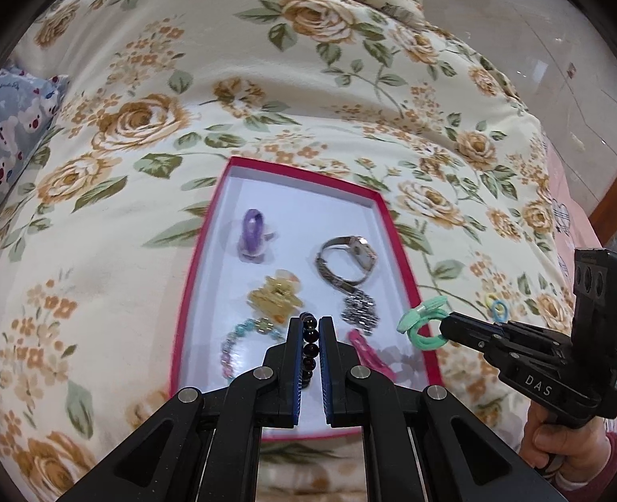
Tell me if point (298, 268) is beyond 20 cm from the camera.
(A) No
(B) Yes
B
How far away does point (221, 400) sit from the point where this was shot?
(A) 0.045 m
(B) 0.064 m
B
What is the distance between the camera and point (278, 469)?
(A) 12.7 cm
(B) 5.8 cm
A
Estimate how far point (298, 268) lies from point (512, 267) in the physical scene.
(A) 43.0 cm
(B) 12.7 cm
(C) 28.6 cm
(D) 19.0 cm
A
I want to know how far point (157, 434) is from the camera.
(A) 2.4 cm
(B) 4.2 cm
B
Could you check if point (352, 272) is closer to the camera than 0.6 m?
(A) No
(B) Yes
B
